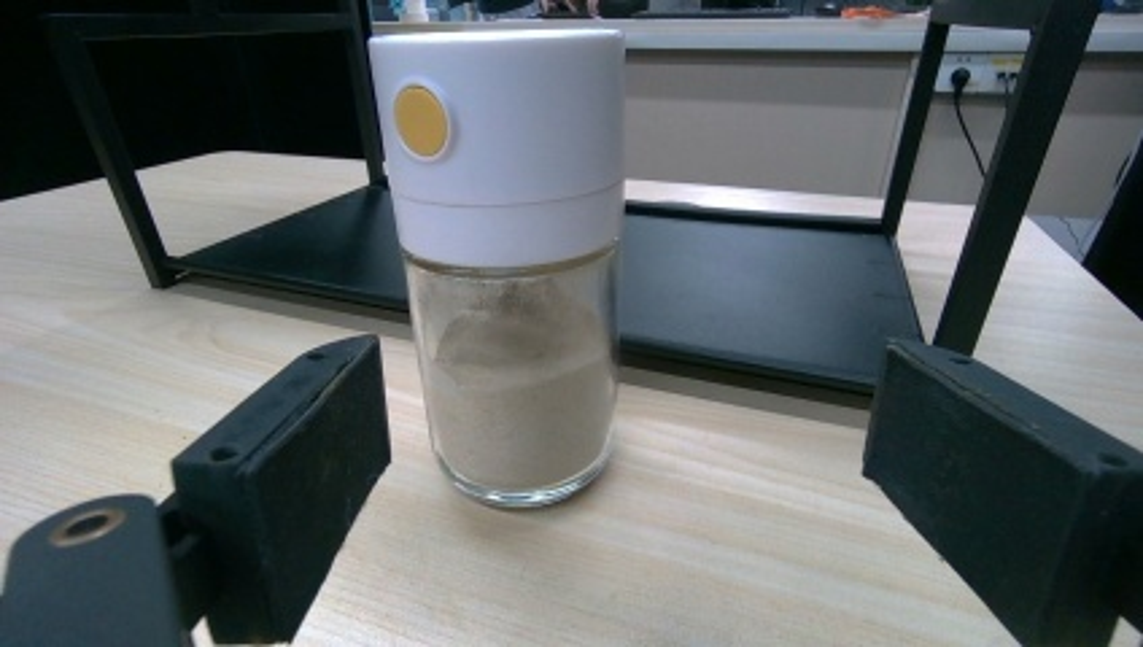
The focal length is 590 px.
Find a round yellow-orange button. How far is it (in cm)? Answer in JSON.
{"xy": [419, 122], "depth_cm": 11.6}
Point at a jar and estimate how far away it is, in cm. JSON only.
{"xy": [508, 270], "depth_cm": 13.3}
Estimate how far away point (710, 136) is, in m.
1.521
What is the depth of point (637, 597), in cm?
15.2
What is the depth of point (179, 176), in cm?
53.7
